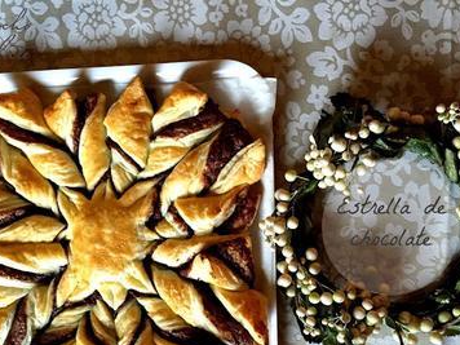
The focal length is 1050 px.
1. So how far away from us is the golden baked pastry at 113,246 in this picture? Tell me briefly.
It's roughly 36.1 inches from the lens.
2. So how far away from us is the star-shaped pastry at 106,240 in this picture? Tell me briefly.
It's roughly 36.1 inches from the lens.
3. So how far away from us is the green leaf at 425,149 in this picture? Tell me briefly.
It's roughly 35.3 inches from the lens.
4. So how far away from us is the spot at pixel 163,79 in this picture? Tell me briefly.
It's roughly 37.4 inches from the lens.
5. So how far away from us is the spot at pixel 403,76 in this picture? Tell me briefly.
It's roughly 36.9 inches from the lens.
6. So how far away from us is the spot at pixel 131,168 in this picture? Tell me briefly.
It's roughly 36.5 inches from the lens.
